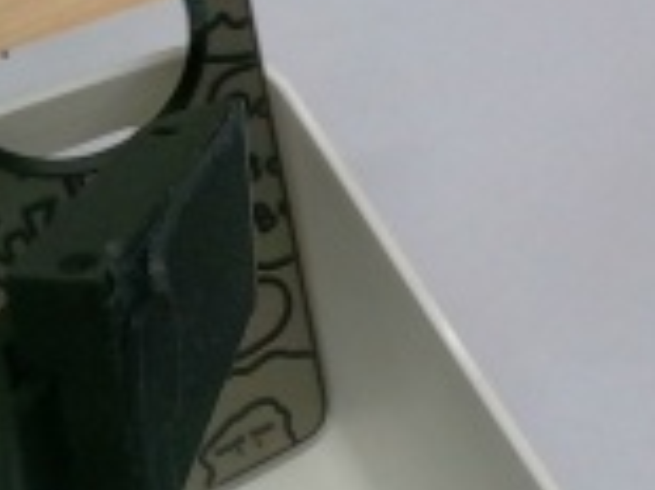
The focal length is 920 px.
Compute the norm of the vector from the white bin @ (403, 344) to the spot at pixel (78, 230). (in cm) Reply in plain English.
The white bin @ (403, 344) and the spot at pixel (78, 230) sit about 14.1 centimeters from each other.
Seen from the camera, which is farther off, the dark phone case @ (242, 35) or the spot at pixel (78, 230)? Reply in plain English.
Between the dark phone case @ (242, 35) and the spot at pixel (78, 230), the object deeper in the scene is the dark phone case @ (242, 35).
Depth estimate for the white bin @ (403, 344), please. (in cm) Reply in plain English.
The range from the camera to the white bin @ (403, 344) is 21.0 centimeters.
Does the spot at pixel (166, 386) lie farther from the camera than the spot at pixel (606, 293)?
Nope.
Less than 4.3 centimeters between the lens and the spot at pixel (141, 200)?
Nope.
